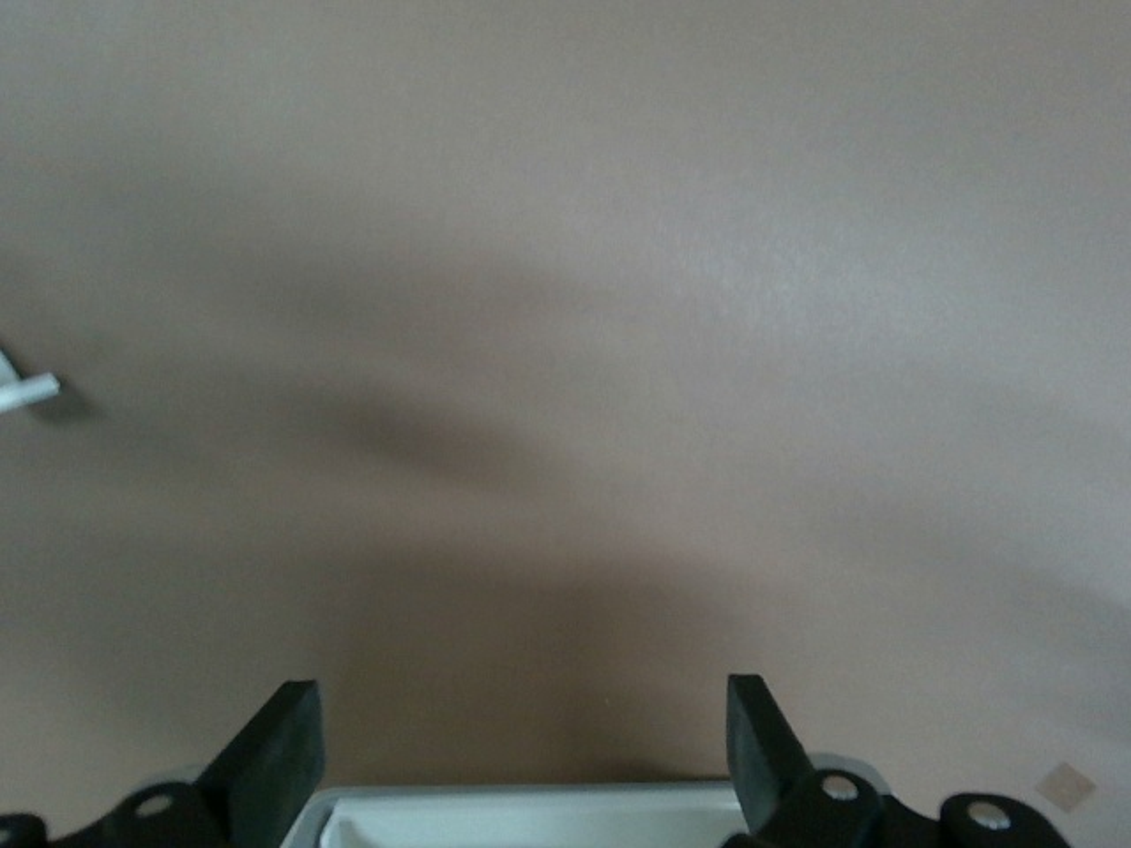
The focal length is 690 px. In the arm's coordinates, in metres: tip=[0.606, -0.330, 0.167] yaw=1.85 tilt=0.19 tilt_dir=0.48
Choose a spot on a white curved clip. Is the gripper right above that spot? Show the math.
White curved clip: at (18, 393)
Going straight down, the gripper lands at: (535, 466)
Offset right in the picture ~ -0.224 m
Offset up in the picture ~ 0.046 m
Picture right, in the arm's axes = (cos(yaw), sin(yaw)) = (cos(1.85), sin(1.85)) = (-0.276, 0.961)
Picture up, in the arm's axes = (-sin(yaw), cos(yaw)) = (-0.961, -0.276)
Move = offset right * picture right + offset up * picture up = -0.224 * (-0.276, 0.961) + 0.046 * (-0.961, -0.276) = (0.018, -0.228) m
Target = tip + move = (0.606, -0.330) + (0.018, -0.228) = (0.624, -0.558) m
Length of the move = sqrt(0.018**2 + (-0.228)**2) = 0.229 m
Lined up (within 0.02 m)? 0.229 >= 0.02, so no
